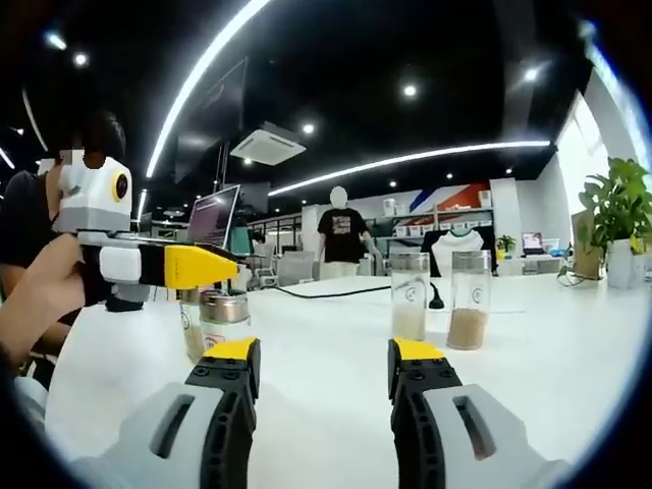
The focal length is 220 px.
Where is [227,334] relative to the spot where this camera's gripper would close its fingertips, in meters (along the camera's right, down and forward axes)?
(-0.089, 0.017, 0.023)

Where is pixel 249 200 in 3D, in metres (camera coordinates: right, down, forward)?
(-0.742, -0.438, 2.007)

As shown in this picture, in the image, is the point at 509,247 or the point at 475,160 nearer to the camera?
the point at 509,247

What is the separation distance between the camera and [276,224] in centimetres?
579.0

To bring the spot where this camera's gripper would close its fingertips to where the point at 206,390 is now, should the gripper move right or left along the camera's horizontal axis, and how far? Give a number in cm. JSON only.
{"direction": "left", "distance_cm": 4.8}

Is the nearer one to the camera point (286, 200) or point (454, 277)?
point (454, 277)

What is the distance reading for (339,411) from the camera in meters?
0.131

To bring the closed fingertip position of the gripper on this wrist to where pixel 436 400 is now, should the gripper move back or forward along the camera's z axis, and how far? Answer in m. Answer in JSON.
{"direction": "back", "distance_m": 0.081}

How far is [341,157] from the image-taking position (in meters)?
4.140

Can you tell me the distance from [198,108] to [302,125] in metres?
2.661

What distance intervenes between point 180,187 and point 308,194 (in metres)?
3.438

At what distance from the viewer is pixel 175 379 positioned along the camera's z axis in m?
0.141

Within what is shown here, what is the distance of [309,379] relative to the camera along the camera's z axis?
182 mm

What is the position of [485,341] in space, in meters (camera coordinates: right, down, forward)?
(0.217, 0.131, 0.207)

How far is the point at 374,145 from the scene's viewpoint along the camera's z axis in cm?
364.3

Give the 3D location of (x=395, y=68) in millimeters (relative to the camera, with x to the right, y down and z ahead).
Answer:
(832, -2047, 1778)

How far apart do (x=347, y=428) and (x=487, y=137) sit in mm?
4449

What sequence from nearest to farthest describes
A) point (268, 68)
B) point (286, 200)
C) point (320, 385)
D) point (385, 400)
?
point (385, 400) < point (320, 385) < point (268, 68) < point (286, 200)

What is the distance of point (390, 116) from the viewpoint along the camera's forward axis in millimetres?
2761

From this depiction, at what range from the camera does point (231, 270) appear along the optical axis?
12.7cm

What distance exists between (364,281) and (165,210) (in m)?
6.328

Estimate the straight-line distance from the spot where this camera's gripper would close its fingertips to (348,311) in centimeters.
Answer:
33.4

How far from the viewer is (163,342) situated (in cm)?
21.3

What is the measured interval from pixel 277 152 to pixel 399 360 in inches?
141.40

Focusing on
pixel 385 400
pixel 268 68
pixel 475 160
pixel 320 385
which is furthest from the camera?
pixel 475 160

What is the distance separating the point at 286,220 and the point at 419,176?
368.0 centimetres

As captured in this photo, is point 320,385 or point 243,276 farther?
point 243,276
